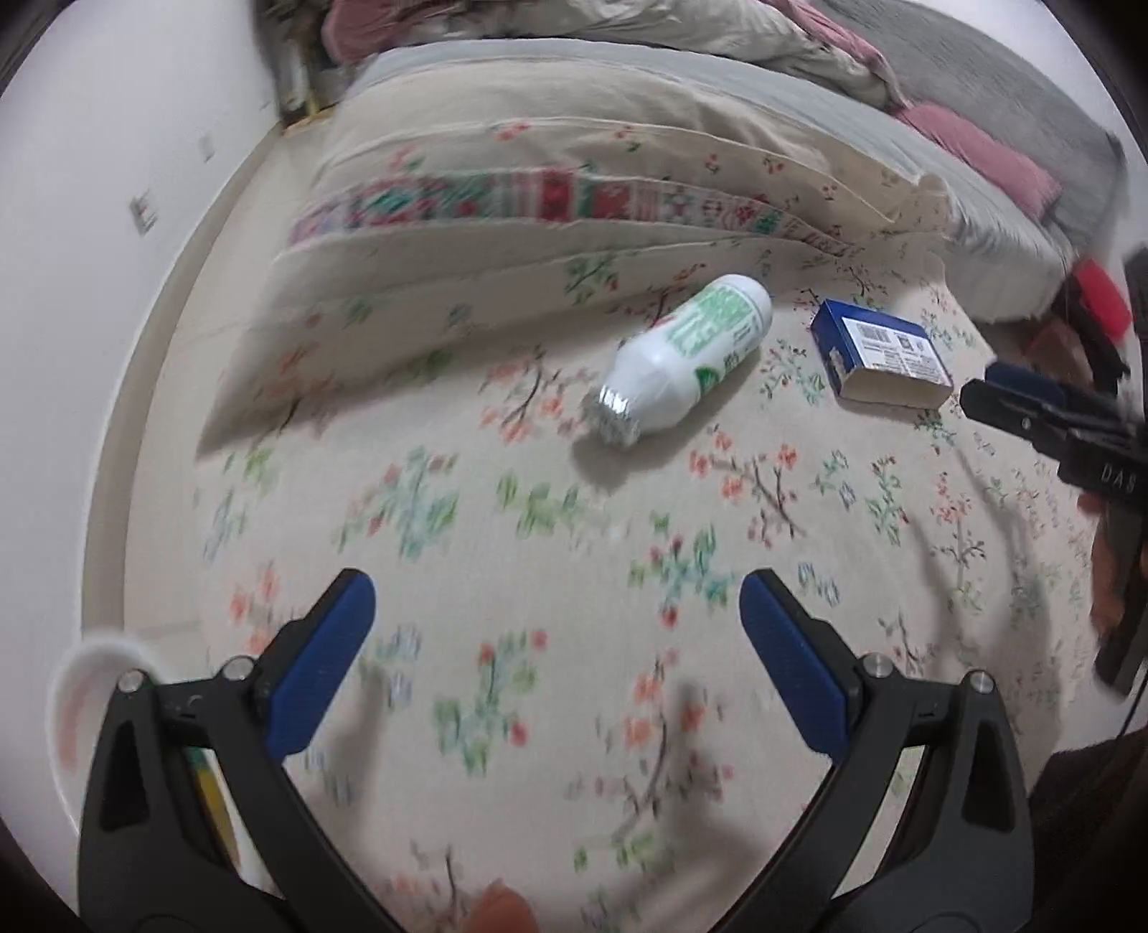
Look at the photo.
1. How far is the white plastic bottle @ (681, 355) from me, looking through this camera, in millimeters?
165 mm
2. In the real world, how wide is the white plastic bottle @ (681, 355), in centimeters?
3.5 cm
